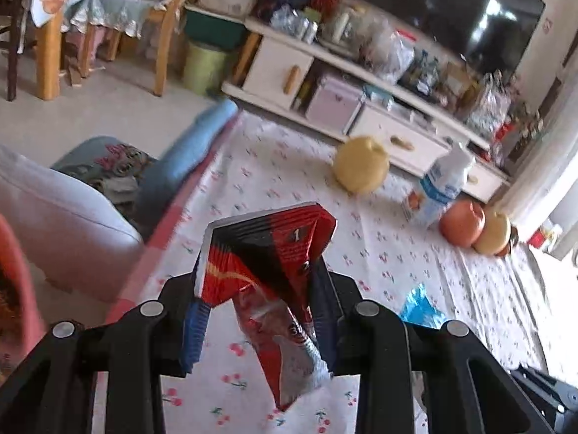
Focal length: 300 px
<question>I'm about to grab the yellow pear seen at (362, 165). How wide is it?
a) 7.9 cm
b) 15.9 cm
c) 32.0 cm
d) 64.4 cm</question>
<answer>a)</answer>
<question>Work out how far the yellow pear seen at (362, 165) is from the camera's viewpoint.
a) 38.8 cm
b) 24.4 cm</question>
<answer>a)</answer>
<question>Which is nearer to us in this shot, the red apple seen at (462, 222) or the table seen at (389, 262)?
a) the table
b) the red apple</question>
<answer>a)</answer>
<question>Depth to the blue label seen at (437, 187), please.
a) 37.9 cm
b) 80.7 cm</question>
<answer>a)</answer>
